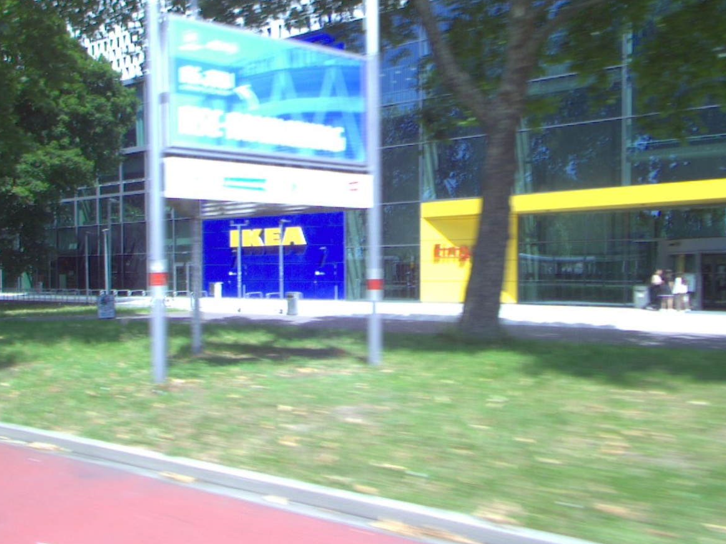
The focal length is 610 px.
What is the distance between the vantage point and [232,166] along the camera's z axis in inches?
300

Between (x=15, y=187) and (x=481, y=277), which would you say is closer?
(x=481, y=277)

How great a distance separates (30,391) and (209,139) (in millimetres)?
3627

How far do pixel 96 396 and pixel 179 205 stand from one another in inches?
118

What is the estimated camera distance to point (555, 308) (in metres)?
28.9

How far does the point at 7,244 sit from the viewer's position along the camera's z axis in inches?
1350

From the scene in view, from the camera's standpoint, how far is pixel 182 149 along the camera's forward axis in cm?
722

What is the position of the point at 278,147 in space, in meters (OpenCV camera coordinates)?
(-1.12, -1.57, 8.04)

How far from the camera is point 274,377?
25.5 feet

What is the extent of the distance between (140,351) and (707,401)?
800 centimetres

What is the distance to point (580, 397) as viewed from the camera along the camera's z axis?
678 centimetres

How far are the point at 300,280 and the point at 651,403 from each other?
30513mm

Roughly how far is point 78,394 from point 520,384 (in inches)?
204

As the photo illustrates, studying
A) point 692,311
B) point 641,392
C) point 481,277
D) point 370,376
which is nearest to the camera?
point 641,392

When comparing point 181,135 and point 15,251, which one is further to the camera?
point 15,251

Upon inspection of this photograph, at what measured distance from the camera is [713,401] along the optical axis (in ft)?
22.3

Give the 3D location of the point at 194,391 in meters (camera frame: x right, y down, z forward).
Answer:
(-1.96, 1.33, 6.95)

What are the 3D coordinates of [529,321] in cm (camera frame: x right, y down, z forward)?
(618, 179, 2353)

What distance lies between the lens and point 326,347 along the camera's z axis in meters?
11.4

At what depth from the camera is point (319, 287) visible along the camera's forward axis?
3572 cm

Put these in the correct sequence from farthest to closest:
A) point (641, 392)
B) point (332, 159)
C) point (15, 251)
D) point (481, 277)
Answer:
point (15, 251) → point (481, 277) → point (332, 159) → point (641, 392)

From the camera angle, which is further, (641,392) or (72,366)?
(72,366)

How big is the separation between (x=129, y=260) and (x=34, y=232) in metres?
9.58
